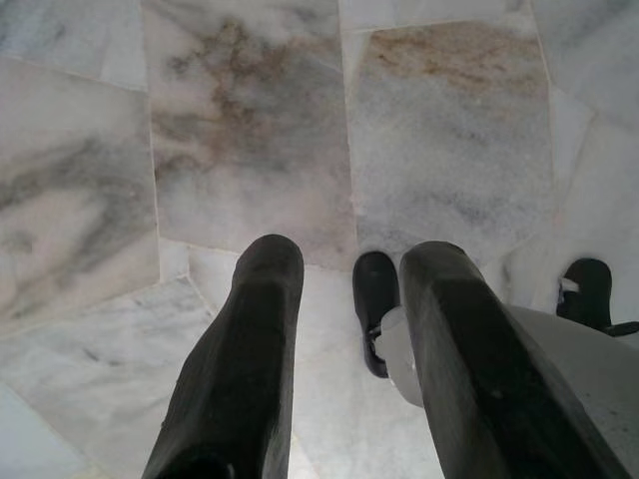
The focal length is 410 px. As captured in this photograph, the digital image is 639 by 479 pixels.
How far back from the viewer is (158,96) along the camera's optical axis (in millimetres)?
634

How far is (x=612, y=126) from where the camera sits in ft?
2.039

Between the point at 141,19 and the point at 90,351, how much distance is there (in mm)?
533

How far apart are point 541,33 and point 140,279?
0.735 m

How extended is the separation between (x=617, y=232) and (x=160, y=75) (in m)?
0.754

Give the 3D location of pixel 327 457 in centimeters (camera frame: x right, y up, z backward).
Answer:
(1.1, -35.2, -65.6)

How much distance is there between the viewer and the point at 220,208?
0.641 m

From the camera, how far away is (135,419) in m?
0.663

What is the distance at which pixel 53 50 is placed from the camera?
0.636 m

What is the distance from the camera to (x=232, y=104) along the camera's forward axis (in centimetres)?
63.2

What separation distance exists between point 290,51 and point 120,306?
48.4 centimetres

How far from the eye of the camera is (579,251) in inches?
24.90

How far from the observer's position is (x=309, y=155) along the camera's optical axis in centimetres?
63.4

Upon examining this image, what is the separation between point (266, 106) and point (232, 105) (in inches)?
2.09

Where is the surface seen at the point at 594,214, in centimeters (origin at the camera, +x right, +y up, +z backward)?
(42.6, 4.1, -62.8)

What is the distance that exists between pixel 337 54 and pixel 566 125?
0.370 m

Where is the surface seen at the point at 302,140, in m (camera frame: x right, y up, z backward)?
(-0.030, 0.155, -0.633)

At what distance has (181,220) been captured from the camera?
642mm
